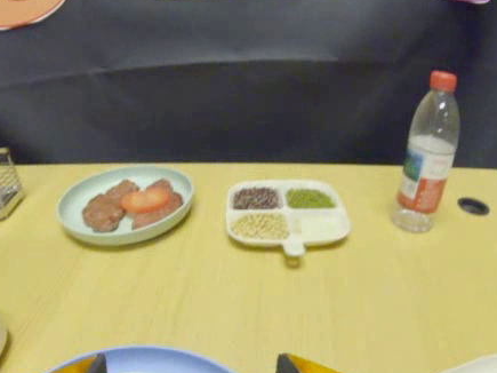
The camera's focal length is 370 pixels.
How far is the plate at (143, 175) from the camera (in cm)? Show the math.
True size: about 20.5 cm
Edges: (60, 220), (194, 190)
Size in the image = sqrt((194 - 60)^2 + (220 - 190)^2) = 137 px
Depth = focal length * true size / size in the image = 370 * 20.5 / 137 = 55.4 cm
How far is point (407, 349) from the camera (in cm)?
26.9
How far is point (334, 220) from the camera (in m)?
0.461
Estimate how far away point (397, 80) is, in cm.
66.0
